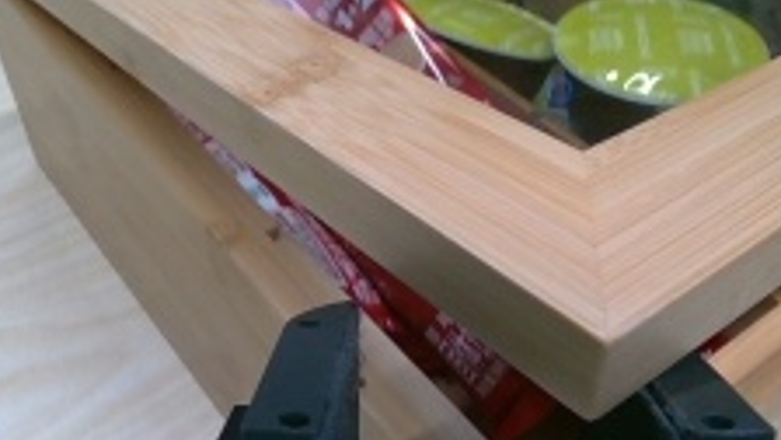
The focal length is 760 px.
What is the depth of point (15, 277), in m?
0.230
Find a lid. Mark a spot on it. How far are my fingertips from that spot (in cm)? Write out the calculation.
Where the fingertips would meet: pixel (476, 382), depth ≈ 11.4 cm
Lid: pixel (653, 47), depth ≈ 18.6 cm
Forward = object depth - fingertip depth = 18.6 - 11.4 = 7.2 cm
Right of the fingertips ≈ 5.0 cm
Down from the fingertips ≈ -7.8 cm
Total distance = √(forward² + right² + down²) = √(7.2² + 5.0² + (-7.8)²) = 11.7 cm
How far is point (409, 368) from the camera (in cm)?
10.8
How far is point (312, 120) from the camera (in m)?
0.094
